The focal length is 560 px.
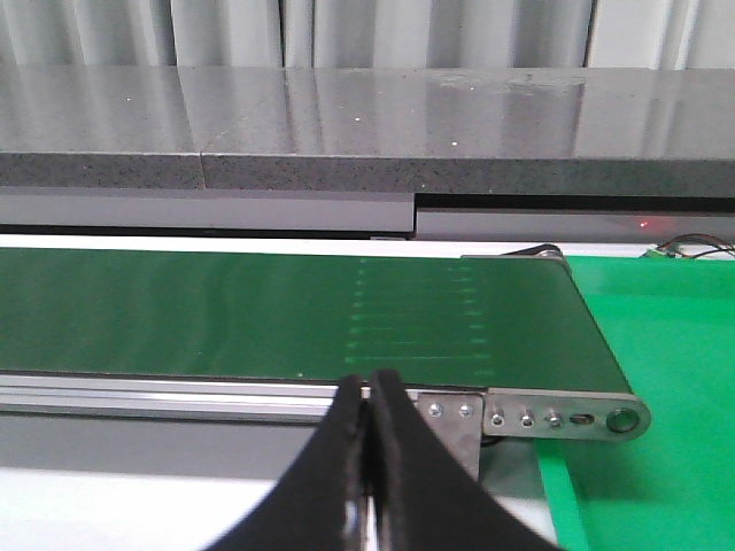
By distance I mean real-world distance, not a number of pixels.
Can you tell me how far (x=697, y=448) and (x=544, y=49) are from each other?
92.9cm

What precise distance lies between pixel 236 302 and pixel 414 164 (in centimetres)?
27.2

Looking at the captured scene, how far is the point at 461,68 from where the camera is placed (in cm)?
112.0

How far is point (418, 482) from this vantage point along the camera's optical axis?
7.5 cm

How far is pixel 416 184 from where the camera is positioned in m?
0.582

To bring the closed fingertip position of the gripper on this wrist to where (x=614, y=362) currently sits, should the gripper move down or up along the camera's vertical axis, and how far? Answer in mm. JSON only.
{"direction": "down", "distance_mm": 23}

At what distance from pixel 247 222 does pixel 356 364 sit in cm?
35.5

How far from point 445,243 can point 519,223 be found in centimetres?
8.3

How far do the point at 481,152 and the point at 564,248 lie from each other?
5.30 inches

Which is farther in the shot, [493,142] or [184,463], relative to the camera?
[493,142]

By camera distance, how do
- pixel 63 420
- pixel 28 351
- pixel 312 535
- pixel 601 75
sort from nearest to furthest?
pixel 312 535, pixel 28 351, pixel 63 420, pixel 601 75

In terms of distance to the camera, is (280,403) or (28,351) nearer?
(280,403)

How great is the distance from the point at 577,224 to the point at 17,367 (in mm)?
521

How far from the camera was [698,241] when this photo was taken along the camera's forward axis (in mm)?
591

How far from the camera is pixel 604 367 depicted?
306mm

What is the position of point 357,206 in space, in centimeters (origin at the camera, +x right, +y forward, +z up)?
(-0.7, 61.2, 6.1)

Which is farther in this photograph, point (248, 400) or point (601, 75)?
point (601, 75)

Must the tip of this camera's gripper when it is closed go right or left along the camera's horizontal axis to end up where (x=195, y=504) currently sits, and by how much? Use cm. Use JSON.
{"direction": "left", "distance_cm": 9.6}

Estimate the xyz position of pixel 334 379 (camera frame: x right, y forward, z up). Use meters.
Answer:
(-0.016, 0.301, -0.062)

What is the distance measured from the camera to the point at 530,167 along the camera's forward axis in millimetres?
566

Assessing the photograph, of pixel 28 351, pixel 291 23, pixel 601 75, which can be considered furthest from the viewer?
pixel 291 23

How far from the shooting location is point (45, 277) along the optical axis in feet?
1.326

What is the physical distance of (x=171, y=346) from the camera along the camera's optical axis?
329 mm

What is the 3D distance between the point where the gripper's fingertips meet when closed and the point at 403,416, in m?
0.025

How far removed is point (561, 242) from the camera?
61.6 cm

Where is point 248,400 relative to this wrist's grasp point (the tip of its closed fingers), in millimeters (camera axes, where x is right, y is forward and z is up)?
(-65, 186, -42)

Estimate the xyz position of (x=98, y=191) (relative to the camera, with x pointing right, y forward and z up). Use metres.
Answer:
(-0.288, 0.618, 0.077)
